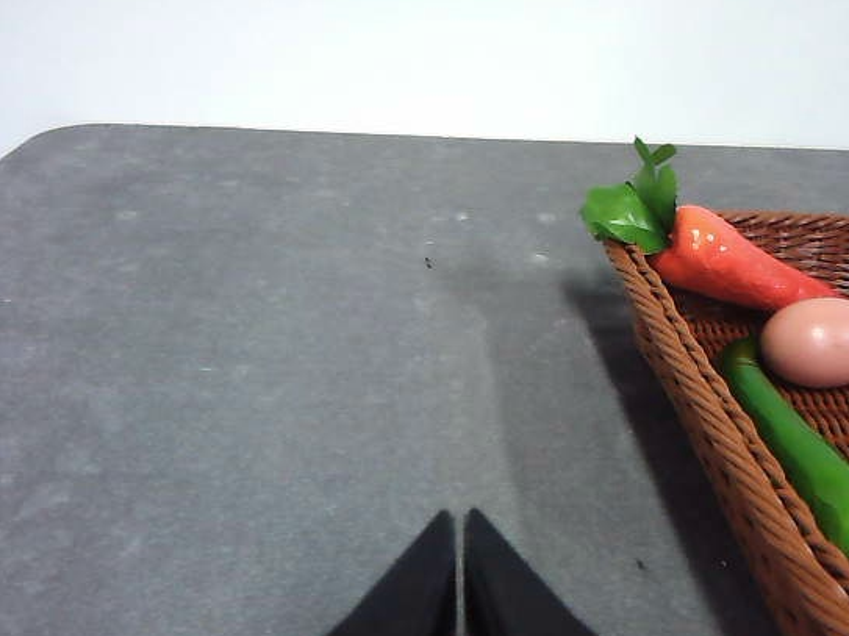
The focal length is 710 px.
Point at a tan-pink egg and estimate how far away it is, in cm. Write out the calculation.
Position in the image: (823, 341)
Endpoints: (823, 297), (823, 388)
Size in the image = 388 - 297 = 91 px
Real size ≈ 4.5 cm
Depth = focal length · real size / size in the image = 710 · 4.5 / 91 = 35.1 cm
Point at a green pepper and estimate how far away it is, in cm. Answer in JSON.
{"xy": [816, 475], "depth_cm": 25.8}
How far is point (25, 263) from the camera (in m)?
0.441
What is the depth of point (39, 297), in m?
0.408
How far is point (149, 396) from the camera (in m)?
0.339
